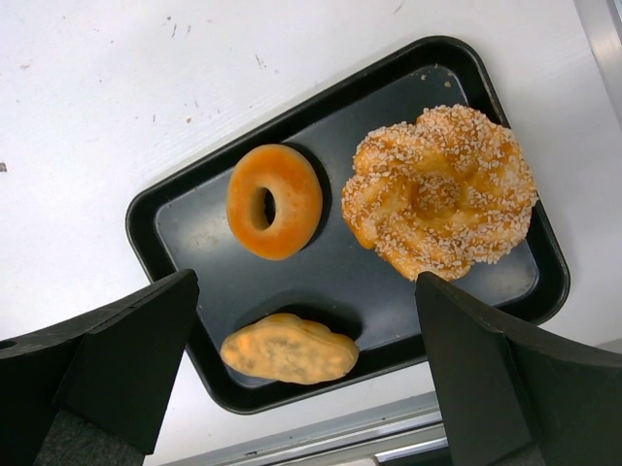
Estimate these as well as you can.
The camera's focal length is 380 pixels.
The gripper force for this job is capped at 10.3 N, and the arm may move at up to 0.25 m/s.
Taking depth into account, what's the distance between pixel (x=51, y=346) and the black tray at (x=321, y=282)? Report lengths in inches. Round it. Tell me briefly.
Taking depth into account, pixel (x=51, y=346) and the black tray at (x=321, y=282) are 11 inches apart.
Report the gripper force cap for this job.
The gripper force is capped at 10.3 N.
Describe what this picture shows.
Two dark gripper fingers reach over a black tray holding a ring-shaped bread, an oblong bun and a round pastry with white specks, all on a scuffed white surface.
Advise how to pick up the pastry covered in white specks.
Grip it gently by its outer sides so that it isn't crushed and the specks don't get knocked off.
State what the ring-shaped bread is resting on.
The ring-shaped bread is resting on a black tray.
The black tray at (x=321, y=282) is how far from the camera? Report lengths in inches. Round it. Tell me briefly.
The black tray at (x=321, y=282) is at a depth of 14 inches.
